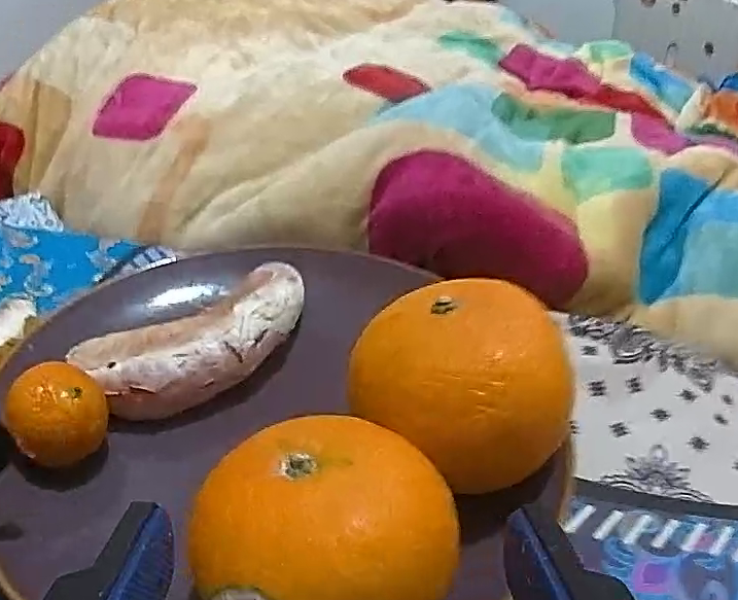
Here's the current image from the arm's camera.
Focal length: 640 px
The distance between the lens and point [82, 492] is 17.4 cm.
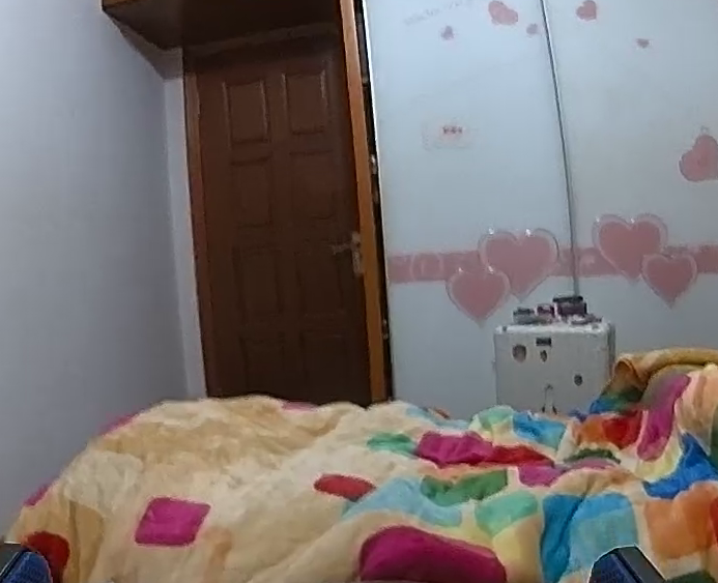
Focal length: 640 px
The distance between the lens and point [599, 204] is 213.1 cm.
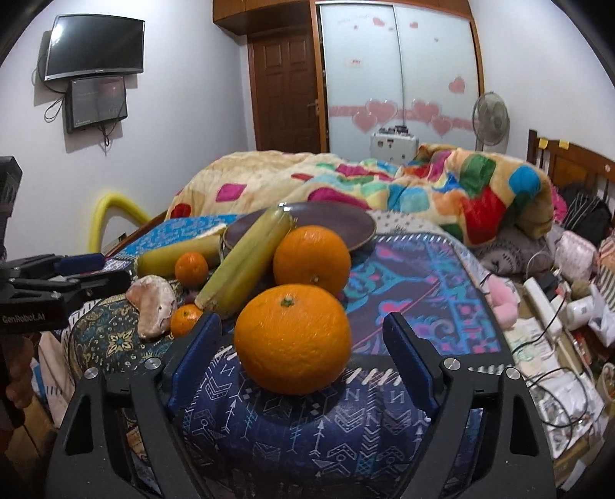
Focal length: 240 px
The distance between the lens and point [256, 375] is 10.6 cm.
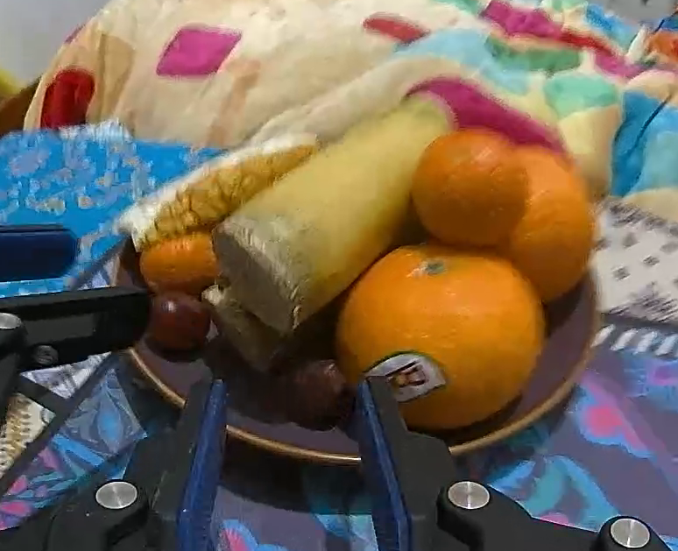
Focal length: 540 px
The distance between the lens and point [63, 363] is 11.6 cm.
